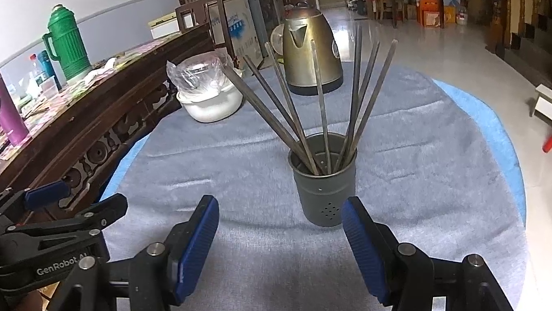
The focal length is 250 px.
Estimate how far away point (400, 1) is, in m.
3.464
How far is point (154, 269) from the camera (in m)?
0.071
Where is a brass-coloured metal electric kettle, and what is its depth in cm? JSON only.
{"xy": [306, 24], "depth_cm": 58.5}
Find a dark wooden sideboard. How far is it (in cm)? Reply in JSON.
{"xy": [81, 146], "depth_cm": 48.4}
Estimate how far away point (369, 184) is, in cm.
37.1
